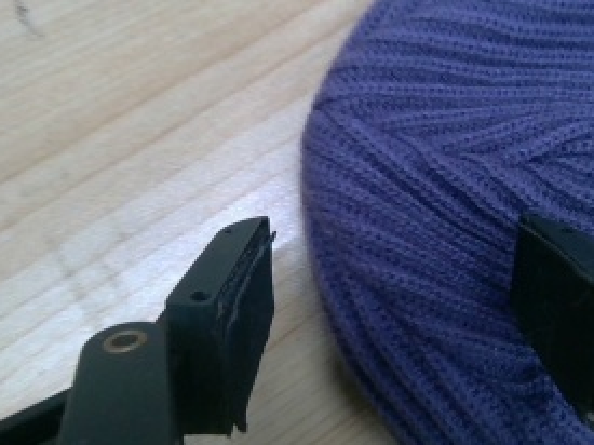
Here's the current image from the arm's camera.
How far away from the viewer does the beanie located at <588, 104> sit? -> 11.1 cm
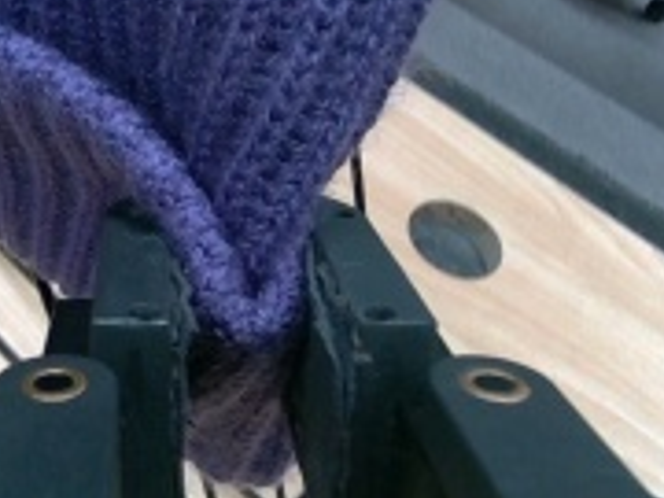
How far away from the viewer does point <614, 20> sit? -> 172.4 cm
